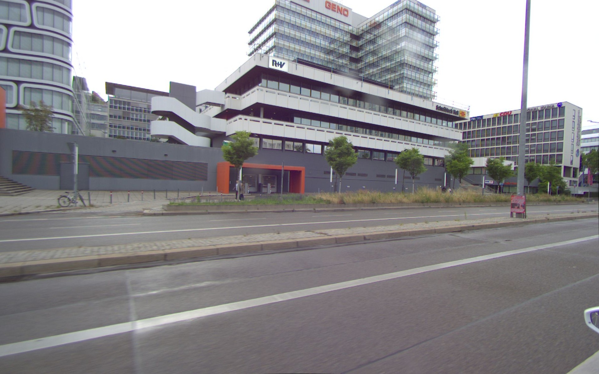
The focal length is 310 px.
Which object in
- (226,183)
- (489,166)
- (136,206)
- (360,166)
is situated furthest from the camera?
(360,166)

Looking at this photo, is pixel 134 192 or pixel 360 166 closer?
pixel 134 192

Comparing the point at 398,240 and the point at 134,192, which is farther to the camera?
the point at 134,192

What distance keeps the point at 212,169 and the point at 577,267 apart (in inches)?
1493

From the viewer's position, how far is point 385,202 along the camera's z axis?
88.1 ft

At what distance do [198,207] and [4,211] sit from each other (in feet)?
29.5

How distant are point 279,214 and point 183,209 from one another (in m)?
5.41

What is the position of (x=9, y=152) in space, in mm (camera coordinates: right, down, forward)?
(-27961, -3420, 29384)

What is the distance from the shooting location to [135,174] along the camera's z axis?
35.2 m

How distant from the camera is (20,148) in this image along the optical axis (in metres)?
29.8

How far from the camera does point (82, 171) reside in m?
32.5

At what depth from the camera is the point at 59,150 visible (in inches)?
1238

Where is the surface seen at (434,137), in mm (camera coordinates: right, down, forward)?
(29323, -10932, 67775)

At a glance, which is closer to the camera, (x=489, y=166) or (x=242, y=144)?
(x=242, y=144)

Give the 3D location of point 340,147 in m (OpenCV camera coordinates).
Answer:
(3.43, -3.53, 26.90)

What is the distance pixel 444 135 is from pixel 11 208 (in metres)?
65.8

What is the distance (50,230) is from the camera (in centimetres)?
1033

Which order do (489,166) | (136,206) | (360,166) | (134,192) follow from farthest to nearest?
(360,166) > (489,166) > (134,192) > (136,206)

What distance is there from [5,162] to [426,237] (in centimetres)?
3785

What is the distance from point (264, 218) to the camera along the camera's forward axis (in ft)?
49.7

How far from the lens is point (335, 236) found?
340 inches

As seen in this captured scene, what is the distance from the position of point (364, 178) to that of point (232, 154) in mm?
35634

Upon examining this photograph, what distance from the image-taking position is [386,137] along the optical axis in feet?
179
